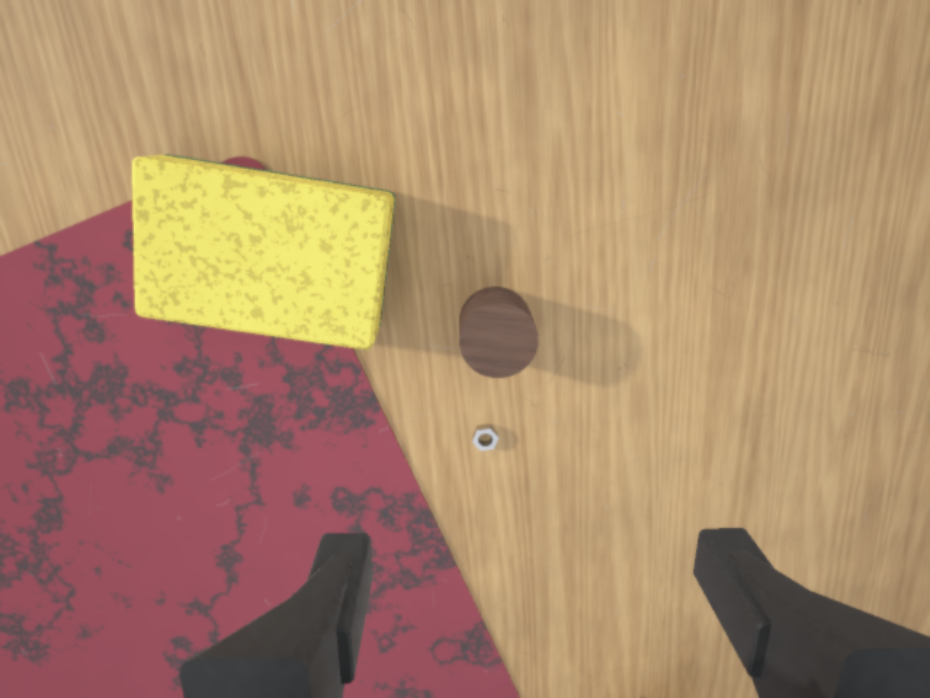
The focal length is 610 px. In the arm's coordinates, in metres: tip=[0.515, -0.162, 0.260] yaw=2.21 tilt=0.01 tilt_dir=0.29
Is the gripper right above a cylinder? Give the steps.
Cylinder: at (497, 332)
Where the gripper would land: (494, 332)
Error right in the picture ~ 0.001 m
Error up in the picture ~ 0.000 m
Picture right, in the arm's axes = (cos(yaw), sin(yaw)) = (cos(2.21), sin(2.21)) = (-0.597, 0.803)
Picture up, in the arm's axes = (-sin(yaw), cos(yaw)) = (-0.803, -0.597)
Move = error right * picture right + error up * picture up = 0.001 * (-0.597, 0.803) + 0.000 * (-0.803, -0.597) = (-0.001, 0.001) m
Goal = tip + move = (0.515, -0.162) + (-0.001, 0.001) = (0.514, -0.161) m
Length of the move = sqrt((-0.001)**2 + 0.001**2) = 0.001 m
Lined up (within 0.02 m)? 0.001 < 0.02, so yes
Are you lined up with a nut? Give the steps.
Nut: at (488, 442)
Where the gripper would land: (494, 332)
Error right in the picture ~ 0.000 m
Error up in the picture ~ -0.076 m
Picture right, in the arm's axes = (cos(yaw), sin(yaw)) = (cos(2.21), sin(2.21)) = (-0.597, 0.803)
Picture up, in the arm's axes = (-sin(yaw), cos(yaw)) = (-0.803, -0.597)
Move = error right * picture right + error up * picture up = 0.000 * (-0.597, 0.803) + (-0.076) * (-0.803, -0.597) = (0.061, 0.045) m
Goal = tip + move = (0.515, -0.162) + (0.061, 0.045) = (0.576, -0.117) m
Length of the move = sqrt(0.061**2 + 0.045**2) = 0.076 m
Lined up (within 0.02 m)? 0.076 >= 0.02, so no
